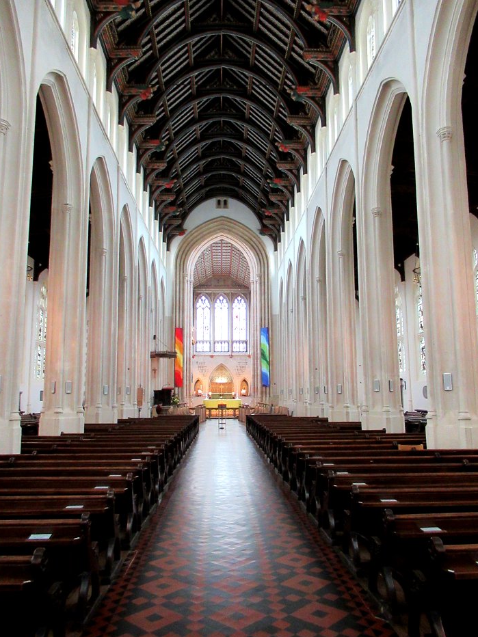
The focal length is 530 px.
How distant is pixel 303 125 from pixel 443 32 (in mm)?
10977

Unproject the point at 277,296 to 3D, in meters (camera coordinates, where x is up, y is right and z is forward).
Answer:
(1.27, 2.30, 31.34)

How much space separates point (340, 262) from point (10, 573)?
14254 millimetres

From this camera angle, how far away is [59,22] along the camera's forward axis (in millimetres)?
10280

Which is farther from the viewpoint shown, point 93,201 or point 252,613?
point 93,201

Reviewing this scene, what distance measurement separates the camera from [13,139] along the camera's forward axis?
814cm

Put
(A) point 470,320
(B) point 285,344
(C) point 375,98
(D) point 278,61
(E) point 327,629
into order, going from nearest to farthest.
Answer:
(E) point 327,629
(A) point 470,320
(C) point 375,98
(D) point 278,61
(B) point 285,344

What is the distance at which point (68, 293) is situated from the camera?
11746mm

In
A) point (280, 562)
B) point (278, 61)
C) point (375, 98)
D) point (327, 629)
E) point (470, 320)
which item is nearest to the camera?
point (327, 629)

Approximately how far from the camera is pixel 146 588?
4329mm

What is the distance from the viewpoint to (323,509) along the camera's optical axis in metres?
6.01

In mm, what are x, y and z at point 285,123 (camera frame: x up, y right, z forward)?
(8000, 1905, 21777)

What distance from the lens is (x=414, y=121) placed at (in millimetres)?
9188

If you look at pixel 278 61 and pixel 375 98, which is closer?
pixel 375 98

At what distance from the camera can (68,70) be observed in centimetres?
1112

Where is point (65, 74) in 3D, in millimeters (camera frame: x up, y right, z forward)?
(5005, -3556, 10875)

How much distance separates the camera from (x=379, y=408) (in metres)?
11.9

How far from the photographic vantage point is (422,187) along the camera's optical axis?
878 centimetres

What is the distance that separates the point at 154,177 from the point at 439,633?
71.8 ft

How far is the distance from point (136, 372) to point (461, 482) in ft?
54.5

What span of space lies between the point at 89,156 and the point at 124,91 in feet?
16.5

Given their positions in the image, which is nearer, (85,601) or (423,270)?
(85,601)

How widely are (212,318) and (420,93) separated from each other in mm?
38555
